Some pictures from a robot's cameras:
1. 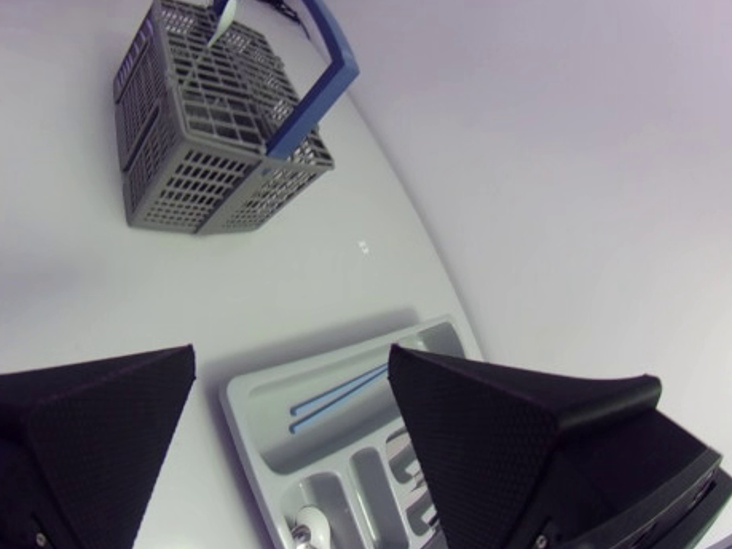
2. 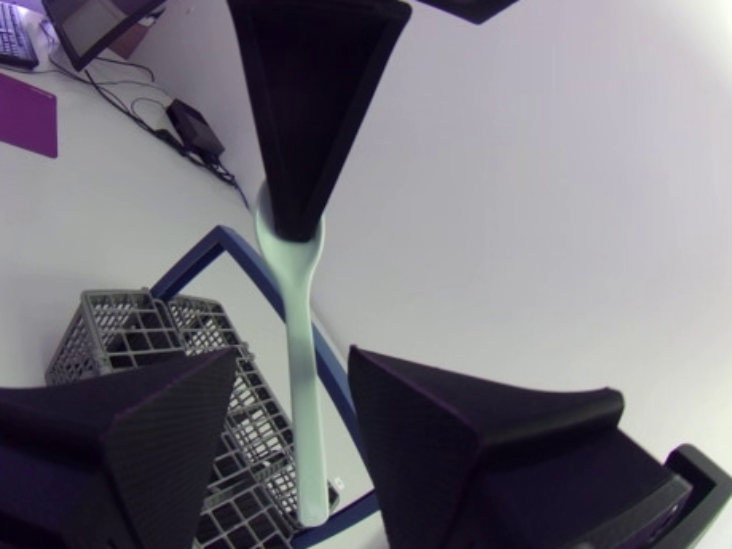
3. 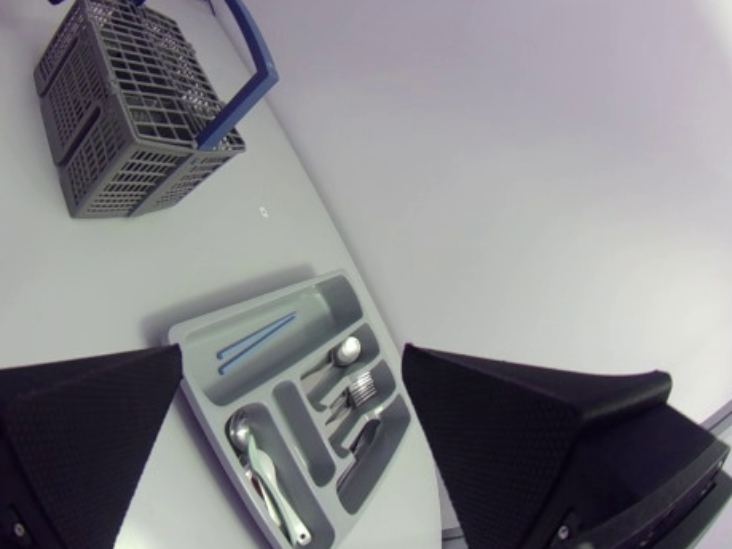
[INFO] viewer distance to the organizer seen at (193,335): 12.0 inches.
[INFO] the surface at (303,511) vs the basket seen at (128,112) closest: The basket seen at (128,112).
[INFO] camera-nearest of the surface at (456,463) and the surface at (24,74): The surface at (456,463).
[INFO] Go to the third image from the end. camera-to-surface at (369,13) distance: 29.8 inches.
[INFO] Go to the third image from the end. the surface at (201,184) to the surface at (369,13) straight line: 31.7 inches.
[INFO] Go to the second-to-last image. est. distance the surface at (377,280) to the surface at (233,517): 24.6 inches.
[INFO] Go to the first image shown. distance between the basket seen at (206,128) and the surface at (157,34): 4.7 inches.
